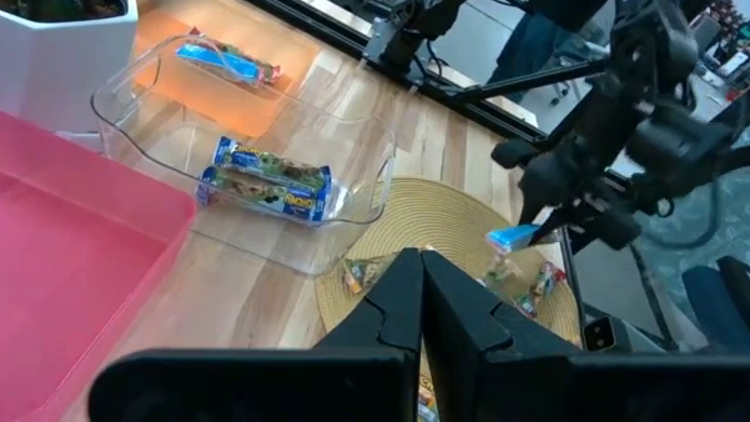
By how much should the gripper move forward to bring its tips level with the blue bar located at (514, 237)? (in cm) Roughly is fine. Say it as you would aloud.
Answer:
Thirty-six centimetres
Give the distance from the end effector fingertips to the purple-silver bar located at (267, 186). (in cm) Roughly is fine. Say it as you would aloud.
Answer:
Thirty-six centimetres
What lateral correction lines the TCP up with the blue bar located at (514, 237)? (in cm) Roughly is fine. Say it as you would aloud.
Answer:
Fifteen centimetres to the right
